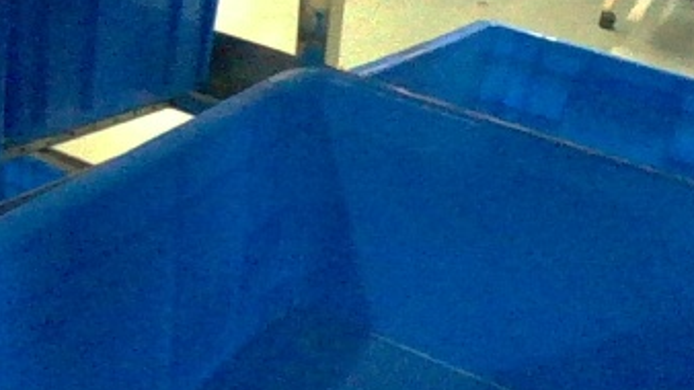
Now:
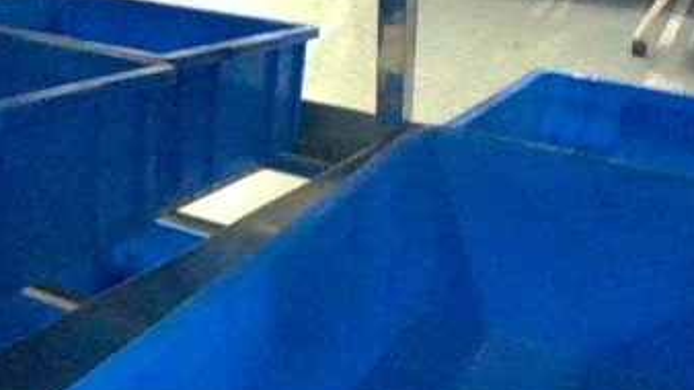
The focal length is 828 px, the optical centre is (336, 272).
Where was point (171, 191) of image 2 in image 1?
[32, 122]
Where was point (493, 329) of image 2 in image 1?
[383, 331]
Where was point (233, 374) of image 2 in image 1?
out of view
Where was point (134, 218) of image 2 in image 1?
out of view
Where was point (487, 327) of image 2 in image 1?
[376, 328]
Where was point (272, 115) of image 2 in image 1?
[175, 45]
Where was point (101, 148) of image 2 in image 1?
out of view
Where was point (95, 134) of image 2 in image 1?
out of view
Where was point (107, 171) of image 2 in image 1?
out of view
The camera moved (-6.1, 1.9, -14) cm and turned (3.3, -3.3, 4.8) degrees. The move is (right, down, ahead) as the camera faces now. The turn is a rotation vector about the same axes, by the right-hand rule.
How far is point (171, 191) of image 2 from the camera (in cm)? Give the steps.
In image 1: (32, 122)
Lens distortion: small
Without the rotation = (32, 122) rotated by (-3.3, 3.3, -4.8) degrees = (78, 196)
Disparity in x = 78 − 171 = -93 px
Pixels from centre = 78 − 336 = -258 px
Depth = (focal length × move right − pixels from centre × move ahead) ÷ disparity = (828 × (-6.1) − (-258) × (-14)) ÷ (-93) = (-5050.8 − 3612) ÷ (-93) = -8662.8 ÷ (-93) = 93.1 cm
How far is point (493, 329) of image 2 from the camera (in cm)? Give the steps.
In image 1: (383, 331)
Lens distortion: small
Without the rotation = (383, 331) rotated by (-3.3, 3.3, -4.8) degrees = (438, 373)
Disparity in x = 438 − 493 = -55 px
Pixels from centre = 438 − 336 = 102 px
Depth = (focal length × move right − pixels from centre × move ahead) ÷ disparity = (828 × (-6.1) − 102 × (-14)) ÷ (-55) = (-5050.8 − (-1428)) ÷ (-55) = -3622.8 ÷ (-55) = 65.9 cm
